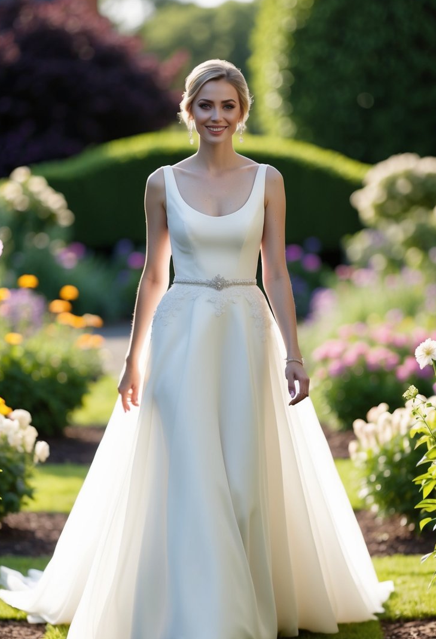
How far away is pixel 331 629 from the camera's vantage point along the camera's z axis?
719cm

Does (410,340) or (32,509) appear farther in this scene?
(410,340)

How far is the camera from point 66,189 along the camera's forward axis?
106 ft

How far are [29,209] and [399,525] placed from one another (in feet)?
55.7

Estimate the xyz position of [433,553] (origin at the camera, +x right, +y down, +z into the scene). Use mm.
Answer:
(779, 847, 6649)

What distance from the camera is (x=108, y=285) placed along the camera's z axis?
1154 inches

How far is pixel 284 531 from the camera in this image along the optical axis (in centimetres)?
692

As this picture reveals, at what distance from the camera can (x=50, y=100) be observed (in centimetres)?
3825

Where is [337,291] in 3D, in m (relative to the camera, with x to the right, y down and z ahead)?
(1.40, -0.32, 21.48)

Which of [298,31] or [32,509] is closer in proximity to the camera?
[32,509]

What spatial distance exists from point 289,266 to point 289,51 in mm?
17705

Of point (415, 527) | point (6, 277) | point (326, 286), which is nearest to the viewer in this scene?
point (415, 527)

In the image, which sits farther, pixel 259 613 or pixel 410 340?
pixel 410 340

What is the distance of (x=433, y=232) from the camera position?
24.3 metres

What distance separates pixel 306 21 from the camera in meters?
45.6

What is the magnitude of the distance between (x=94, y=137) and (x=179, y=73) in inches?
375

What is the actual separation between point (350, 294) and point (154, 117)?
21.5m

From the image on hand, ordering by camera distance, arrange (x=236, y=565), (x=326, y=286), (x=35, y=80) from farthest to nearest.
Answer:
1. (x=35, y=80)
2. (x=326, y=286)
3. (x=236, y=565)

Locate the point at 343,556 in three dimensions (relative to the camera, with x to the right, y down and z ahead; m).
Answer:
(0.50, 0.95, 7.35)

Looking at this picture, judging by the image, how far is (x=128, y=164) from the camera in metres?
32.4

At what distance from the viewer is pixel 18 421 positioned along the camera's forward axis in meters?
10.4

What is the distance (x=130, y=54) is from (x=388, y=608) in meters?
33.1

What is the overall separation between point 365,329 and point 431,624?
8.74m
